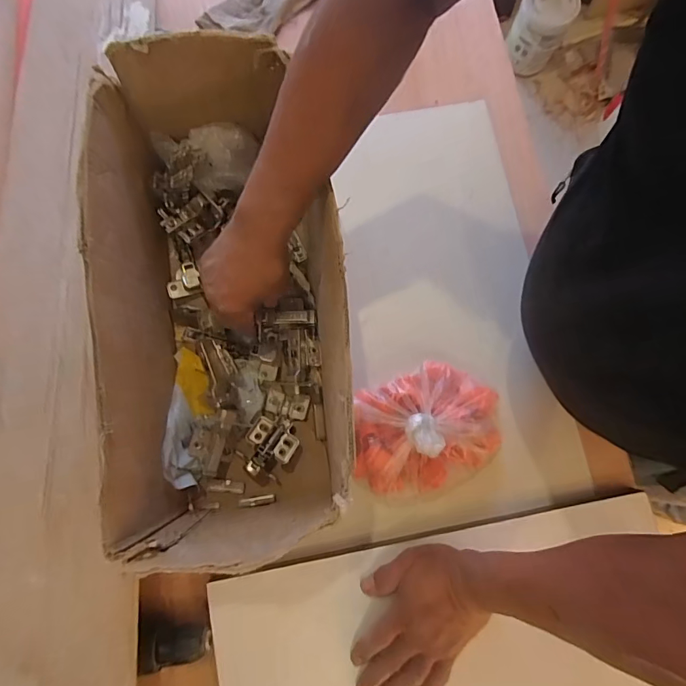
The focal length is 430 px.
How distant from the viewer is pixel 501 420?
52.9cm

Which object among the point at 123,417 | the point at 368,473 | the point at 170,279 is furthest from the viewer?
the point at 170,279

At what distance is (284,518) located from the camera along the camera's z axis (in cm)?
41.4

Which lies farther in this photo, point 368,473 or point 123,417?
point 368,473

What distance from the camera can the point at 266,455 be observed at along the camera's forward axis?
1.592ft

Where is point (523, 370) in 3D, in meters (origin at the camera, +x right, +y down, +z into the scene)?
(0.230, 0.035, 0.547)

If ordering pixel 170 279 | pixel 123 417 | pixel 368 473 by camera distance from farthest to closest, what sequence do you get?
pixel 170 279
pixel 368 473
pixel 123 417

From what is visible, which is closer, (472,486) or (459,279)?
(472,486)

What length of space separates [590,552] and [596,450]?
249 millimetres

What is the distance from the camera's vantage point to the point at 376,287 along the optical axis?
55.8 centimetres

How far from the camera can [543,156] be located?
4.814 feet

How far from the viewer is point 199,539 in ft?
1.244

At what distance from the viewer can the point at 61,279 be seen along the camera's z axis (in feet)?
1.548

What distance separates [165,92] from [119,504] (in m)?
0.405

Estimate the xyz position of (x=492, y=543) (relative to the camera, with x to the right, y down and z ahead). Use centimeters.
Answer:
(16.3, 21.9, 46.8)

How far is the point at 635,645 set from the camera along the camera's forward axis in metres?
0.259

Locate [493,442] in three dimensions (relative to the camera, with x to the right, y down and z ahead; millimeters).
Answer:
(170, 112, 486)

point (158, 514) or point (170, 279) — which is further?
point (170, 279)

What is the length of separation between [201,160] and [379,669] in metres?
0.576

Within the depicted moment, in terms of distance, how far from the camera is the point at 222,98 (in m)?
0.466

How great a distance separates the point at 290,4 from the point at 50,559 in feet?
2.443

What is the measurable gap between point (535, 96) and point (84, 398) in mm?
1670

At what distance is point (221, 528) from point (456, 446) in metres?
0.254
